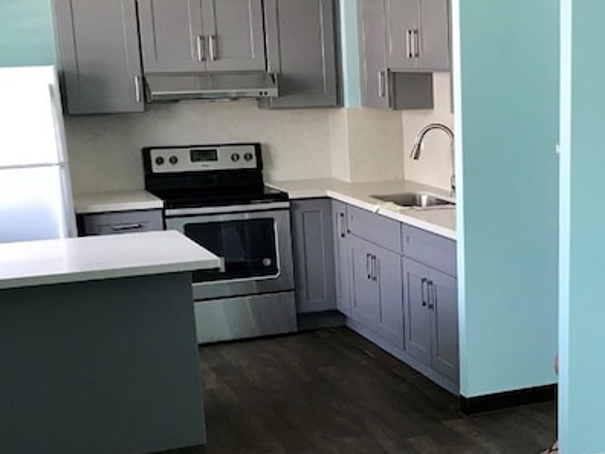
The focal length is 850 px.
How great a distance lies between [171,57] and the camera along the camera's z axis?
499 cm

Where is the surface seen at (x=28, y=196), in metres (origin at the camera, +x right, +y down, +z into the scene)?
(-1.42, -0.16, 4.38)

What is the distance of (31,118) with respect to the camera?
4.36 meters

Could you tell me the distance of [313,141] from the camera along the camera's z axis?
225 inches

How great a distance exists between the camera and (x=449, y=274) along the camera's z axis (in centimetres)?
400

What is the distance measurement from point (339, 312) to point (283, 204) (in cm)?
82

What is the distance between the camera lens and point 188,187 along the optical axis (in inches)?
213

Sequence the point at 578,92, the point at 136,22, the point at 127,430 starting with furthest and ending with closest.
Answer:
the point at 136,22
the point at 127,430
the point at 578,92

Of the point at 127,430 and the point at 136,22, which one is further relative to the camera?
the point at 136,22

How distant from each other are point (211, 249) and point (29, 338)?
1.73m

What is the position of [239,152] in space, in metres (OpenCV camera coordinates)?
(-0.42, -0.49, 5.55)

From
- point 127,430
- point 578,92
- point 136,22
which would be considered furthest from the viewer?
point 136,22

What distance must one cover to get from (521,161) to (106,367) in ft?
6.67

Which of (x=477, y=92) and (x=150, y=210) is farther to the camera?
(x=150, y=210)

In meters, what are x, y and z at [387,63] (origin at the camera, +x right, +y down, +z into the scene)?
(0.48, -0.93, 4.81)

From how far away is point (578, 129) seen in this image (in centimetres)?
307

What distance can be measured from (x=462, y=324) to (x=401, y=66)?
5.01 feet

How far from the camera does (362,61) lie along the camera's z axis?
5.19 meters

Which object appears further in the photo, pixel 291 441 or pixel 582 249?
pixel 291 441

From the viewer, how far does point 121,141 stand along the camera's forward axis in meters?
5.33

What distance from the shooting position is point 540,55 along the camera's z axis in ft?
12.4

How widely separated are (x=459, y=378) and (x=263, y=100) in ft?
7.34

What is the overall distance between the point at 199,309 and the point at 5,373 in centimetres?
173
